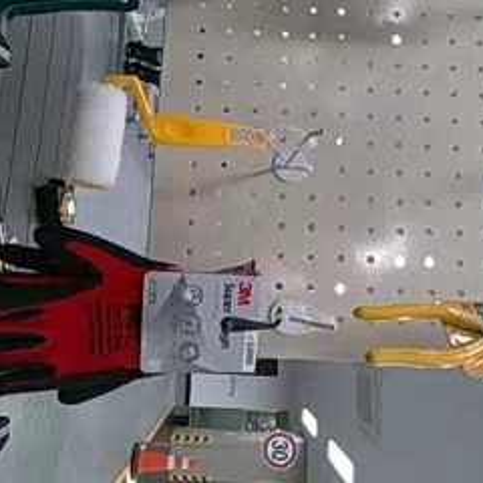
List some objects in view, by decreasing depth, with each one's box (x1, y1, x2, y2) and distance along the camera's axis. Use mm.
metal pegboard hook: [272, 129, 326, 183], 427 mm
yellow paint roller: [64, 76, 270, 187], 336 mm

